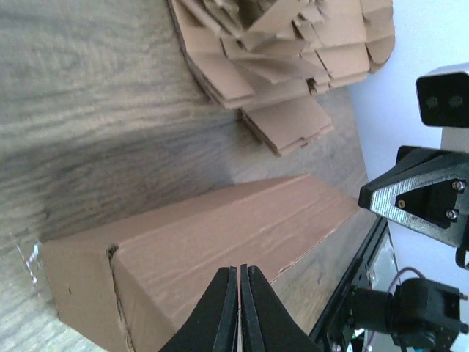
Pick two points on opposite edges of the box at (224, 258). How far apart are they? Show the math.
True size ≈ 18.1 cm
Opposite edges: (57, 309), (340, 224)
Size in the image = √((340 − 57)² + (309 − 224)²) = 295 px
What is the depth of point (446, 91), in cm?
21.0
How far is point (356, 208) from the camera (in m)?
0.216
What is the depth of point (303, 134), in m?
0.362
